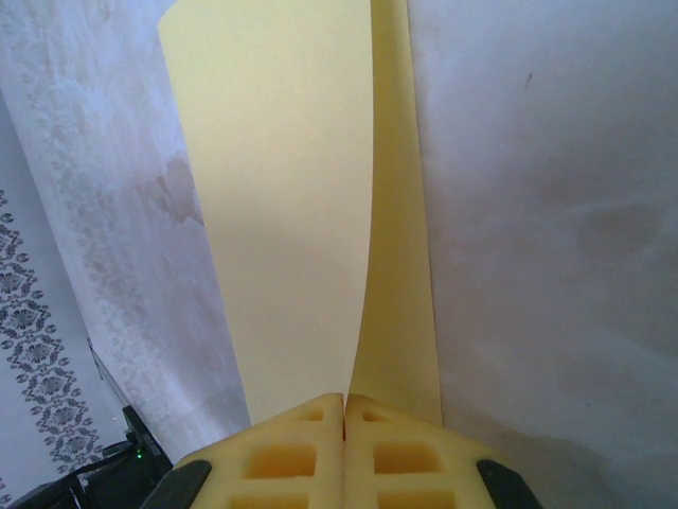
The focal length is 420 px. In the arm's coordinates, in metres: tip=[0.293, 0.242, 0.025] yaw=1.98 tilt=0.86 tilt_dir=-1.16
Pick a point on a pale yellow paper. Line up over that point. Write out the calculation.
Pale yellow paper: at (271, 76)
Spot straight below the gripper: (382, 389)
Offset right in the image ≈ -0.039 m
Offset up in the image ≈ 0.068 m
Image right, in the arm's axes = (cos(yaw), sin(yaw)) = (cos(1.98), sin(1.98)) = (-0.398, 0.917)
Image up, in the arm's axes = (-sin(yaw), cos(yaw)) = (-0.917, -0.398)
Move = offset right × image right + offset up × image up = -0.039 × (-0.398, 0.917) + 0.068 × (-0.917, -0.398) = (-0.047, -0.063) m
New position = tip + move = (0.293, 0.242) + (-0.047, -0.063) = (0.246, 0.179) m
Length of the move = √((-0.047)² + (-0.063)²) = 0.079 m
Lined up to begin with (within 0.02 m)? 0.079 ≥ 0.02, so no
